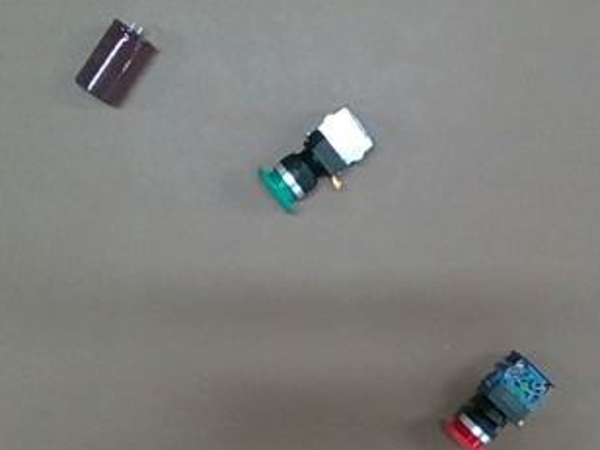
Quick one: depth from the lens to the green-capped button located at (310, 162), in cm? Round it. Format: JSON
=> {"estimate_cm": 52}
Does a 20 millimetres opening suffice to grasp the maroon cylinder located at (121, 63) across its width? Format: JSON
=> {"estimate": false}
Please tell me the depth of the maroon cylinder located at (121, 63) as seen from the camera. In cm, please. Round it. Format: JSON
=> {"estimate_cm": 50}
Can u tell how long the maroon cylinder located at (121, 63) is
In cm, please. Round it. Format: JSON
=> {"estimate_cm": 5}
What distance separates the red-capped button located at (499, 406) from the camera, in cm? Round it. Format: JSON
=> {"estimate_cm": 54}
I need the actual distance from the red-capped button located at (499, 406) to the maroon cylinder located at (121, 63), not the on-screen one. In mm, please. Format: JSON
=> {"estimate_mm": 355}
